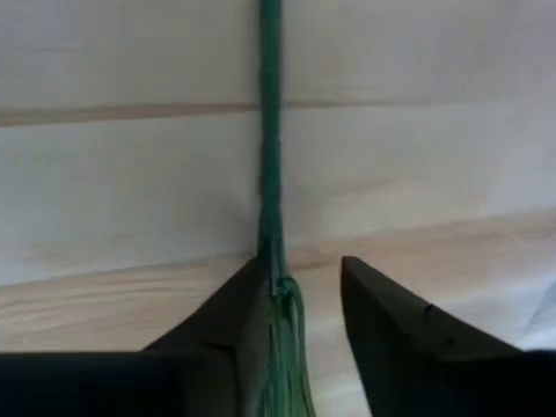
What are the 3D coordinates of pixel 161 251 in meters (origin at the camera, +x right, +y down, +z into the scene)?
(-0.035, 0.013, 0.111)

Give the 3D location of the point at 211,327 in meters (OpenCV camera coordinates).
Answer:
(-0.012, 0.021, 0.065)

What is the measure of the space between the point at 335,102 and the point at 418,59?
2.6 centimetres

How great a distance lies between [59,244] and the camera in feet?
0.327

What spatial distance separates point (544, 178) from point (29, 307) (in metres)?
0.187

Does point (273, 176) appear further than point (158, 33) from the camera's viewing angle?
Yes

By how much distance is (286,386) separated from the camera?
138mm

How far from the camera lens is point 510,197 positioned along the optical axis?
149 millimetres

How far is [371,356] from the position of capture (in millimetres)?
80

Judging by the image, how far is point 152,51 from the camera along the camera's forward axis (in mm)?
83

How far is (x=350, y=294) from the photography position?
0.301 feet

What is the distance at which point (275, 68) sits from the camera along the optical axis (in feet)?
0.305

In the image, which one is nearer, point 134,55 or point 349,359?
point 134,55

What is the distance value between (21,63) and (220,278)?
3.14 inches

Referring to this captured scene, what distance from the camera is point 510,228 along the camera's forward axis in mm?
160

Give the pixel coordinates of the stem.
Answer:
[272, 272]

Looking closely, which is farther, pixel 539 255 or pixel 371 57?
pixel 539 255

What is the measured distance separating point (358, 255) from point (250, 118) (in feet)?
0.224
